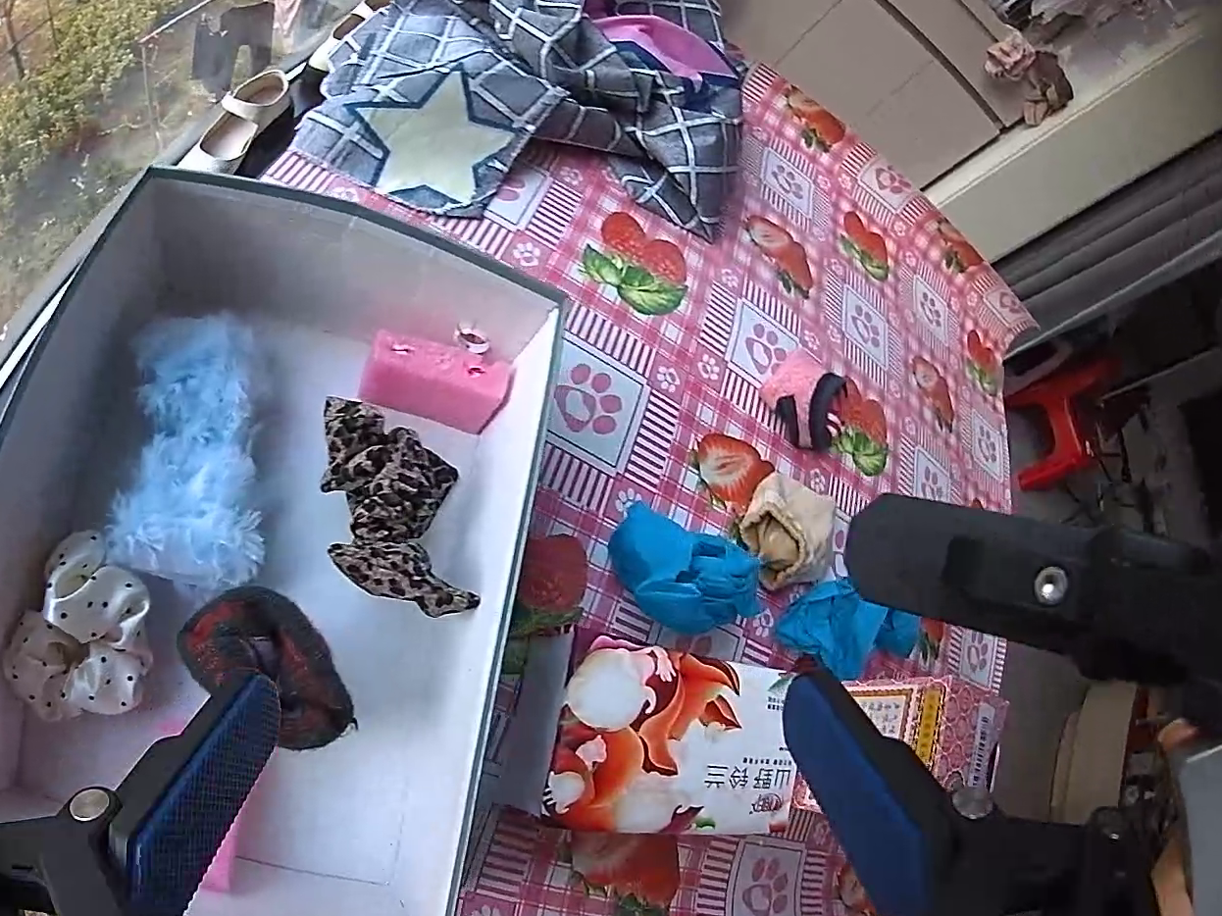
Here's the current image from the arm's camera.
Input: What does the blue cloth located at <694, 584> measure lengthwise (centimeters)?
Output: 8.9 cm
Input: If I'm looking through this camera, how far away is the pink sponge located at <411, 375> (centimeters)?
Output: 27.7 cm
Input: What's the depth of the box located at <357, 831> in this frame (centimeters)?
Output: 25.3 cm
